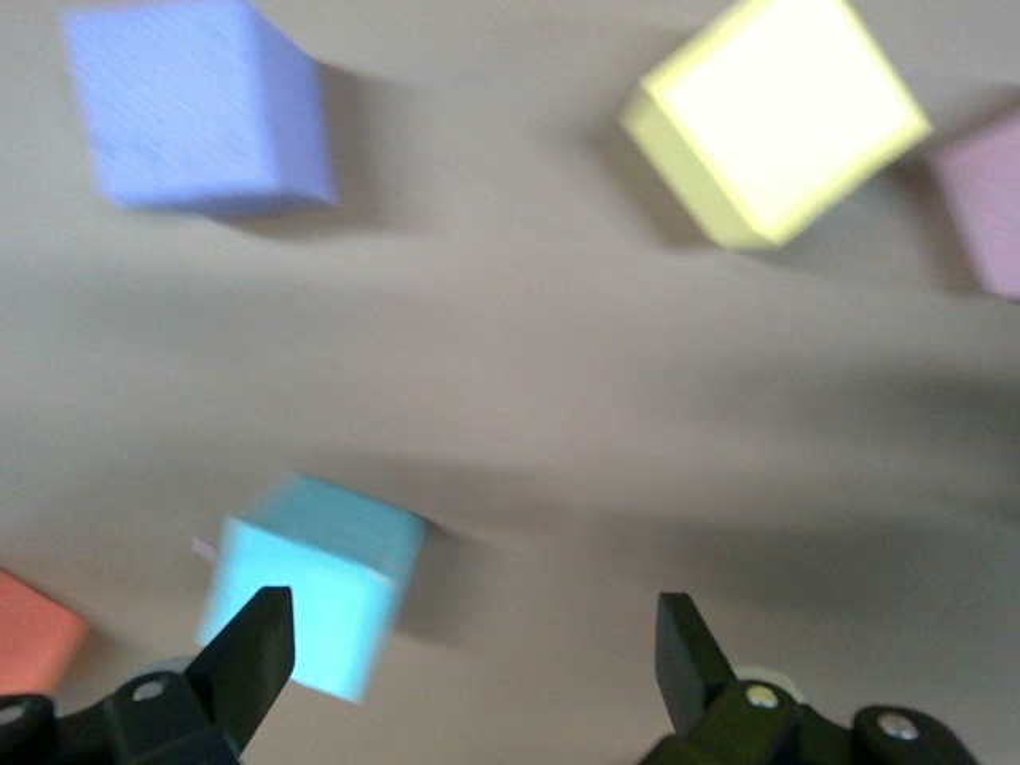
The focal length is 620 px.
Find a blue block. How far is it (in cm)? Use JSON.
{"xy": [203, 115], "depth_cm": 20.2}
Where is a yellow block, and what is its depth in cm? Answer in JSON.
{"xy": [781, 107], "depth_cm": 19.4}
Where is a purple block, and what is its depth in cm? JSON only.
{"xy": [979, 166], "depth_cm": 23.2}
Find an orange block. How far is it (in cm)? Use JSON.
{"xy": [40, 633], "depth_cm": 29.1}
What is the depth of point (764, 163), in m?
0.20
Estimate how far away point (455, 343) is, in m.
0.28
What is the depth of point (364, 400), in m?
0.28
